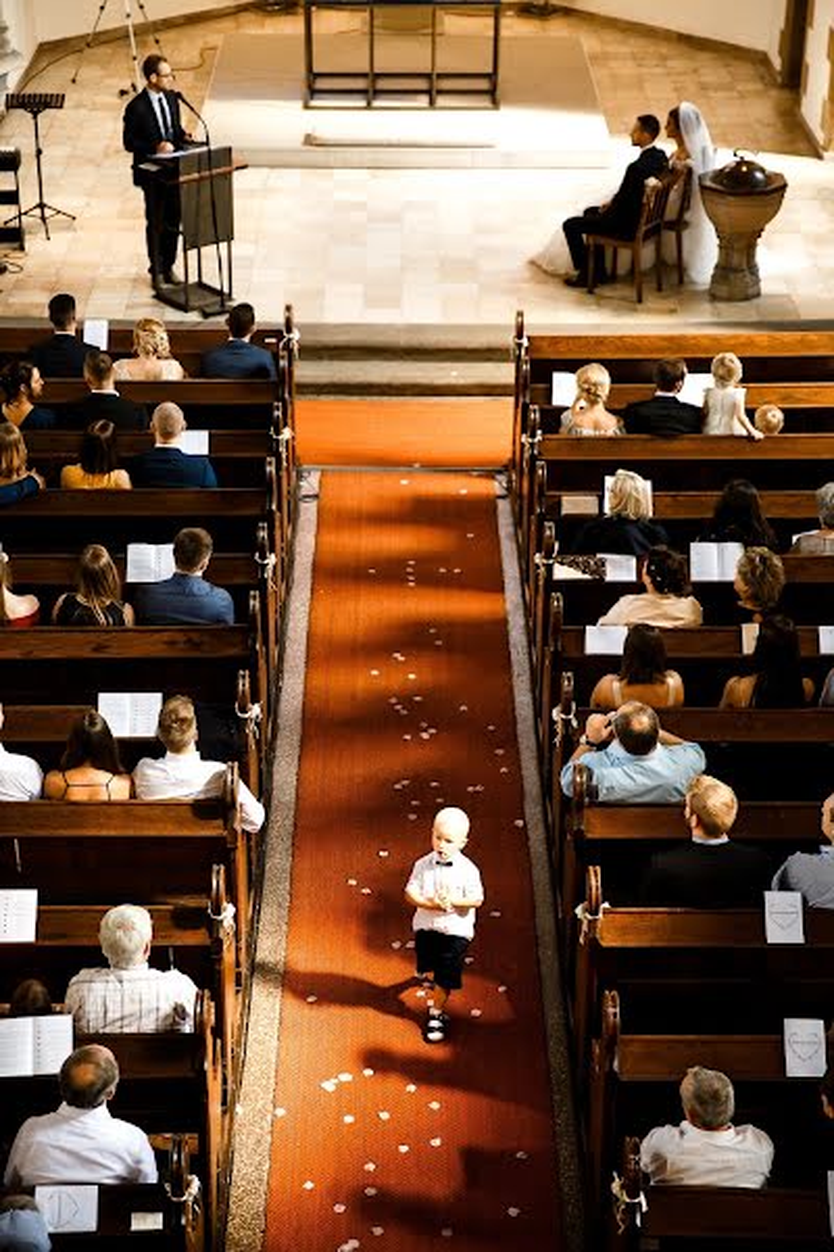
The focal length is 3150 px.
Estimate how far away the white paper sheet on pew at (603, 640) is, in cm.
1205.7
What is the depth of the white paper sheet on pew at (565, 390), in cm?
1568.8
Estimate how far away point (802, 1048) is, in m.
8.803
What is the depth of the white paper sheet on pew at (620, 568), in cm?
1291.7
